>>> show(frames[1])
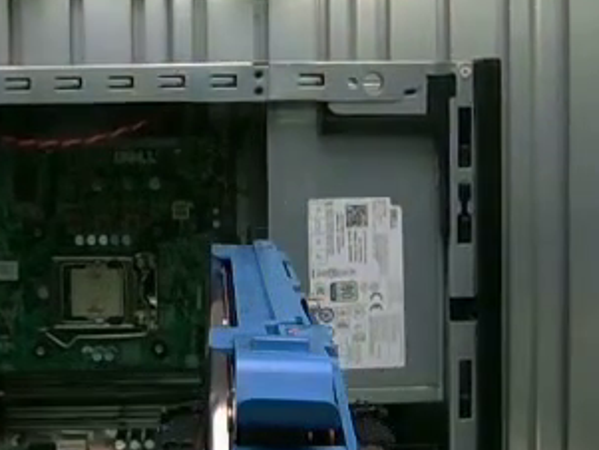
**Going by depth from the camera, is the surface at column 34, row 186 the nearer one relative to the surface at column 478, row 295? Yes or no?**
No.

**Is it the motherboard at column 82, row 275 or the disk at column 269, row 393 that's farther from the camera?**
The motherboard.

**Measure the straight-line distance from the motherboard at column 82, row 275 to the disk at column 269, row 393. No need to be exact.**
14 in.

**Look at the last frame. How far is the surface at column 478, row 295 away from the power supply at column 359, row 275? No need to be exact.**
2 in.

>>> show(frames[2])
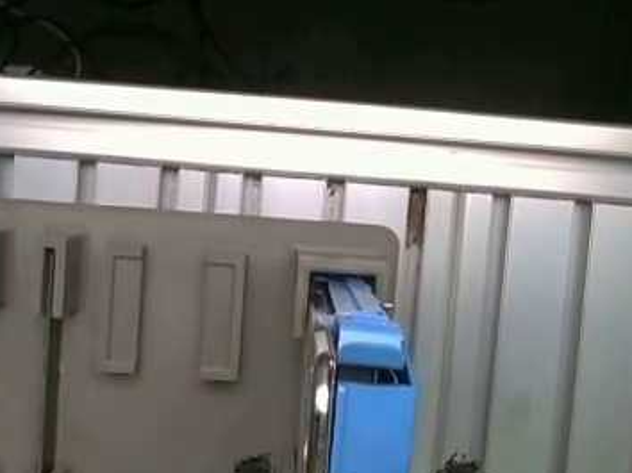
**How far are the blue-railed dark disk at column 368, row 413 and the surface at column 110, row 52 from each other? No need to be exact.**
42 in.

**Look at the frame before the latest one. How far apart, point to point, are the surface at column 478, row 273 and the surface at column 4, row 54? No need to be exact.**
13 in.

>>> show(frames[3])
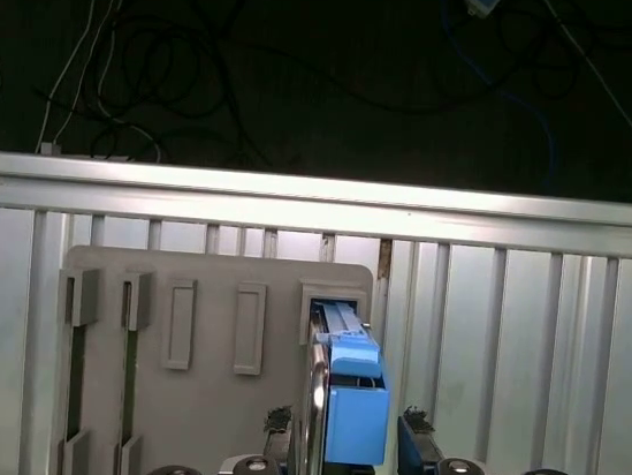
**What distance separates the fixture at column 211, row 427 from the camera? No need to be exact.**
12 in.

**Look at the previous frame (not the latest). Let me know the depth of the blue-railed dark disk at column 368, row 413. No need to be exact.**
7 in.

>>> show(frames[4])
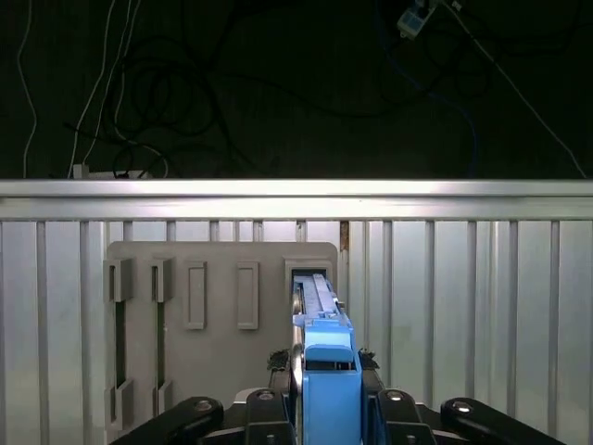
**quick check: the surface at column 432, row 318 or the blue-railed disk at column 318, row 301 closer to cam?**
The blue-railed disk at column 318, row 301.

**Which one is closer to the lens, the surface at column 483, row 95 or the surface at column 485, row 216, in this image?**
The surface at column 485, row 216.

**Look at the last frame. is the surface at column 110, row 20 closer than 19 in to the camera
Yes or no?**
No.

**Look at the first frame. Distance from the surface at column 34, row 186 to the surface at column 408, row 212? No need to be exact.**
9 in.

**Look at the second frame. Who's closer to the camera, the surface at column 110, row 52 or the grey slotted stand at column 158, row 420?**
The grey slotted stand at column 158, row 420.

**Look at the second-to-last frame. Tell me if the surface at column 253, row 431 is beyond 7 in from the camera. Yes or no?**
Yes.

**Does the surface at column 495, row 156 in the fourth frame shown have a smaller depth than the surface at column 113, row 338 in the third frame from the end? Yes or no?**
No.

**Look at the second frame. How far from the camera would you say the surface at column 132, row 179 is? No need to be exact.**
13 in.

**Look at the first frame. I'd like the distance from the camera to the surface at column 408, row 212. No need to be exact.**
14 in.

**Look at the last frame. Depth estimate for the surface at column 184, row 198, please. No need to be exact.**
13 in.

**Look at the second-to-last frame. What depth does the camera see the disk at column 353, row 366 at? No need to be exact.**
6 in.

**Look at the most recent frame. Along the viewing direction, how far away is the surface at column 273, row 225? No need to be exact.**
13 in.

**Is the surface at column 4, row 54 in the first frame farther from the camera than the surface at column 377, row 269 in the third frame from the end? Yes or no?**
Yes.

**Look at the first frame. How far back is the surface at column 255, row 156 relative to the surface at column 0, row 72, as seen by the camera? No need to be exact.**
6 in.

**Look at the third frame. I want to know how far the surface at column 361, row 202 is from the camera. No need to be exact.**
12 in.

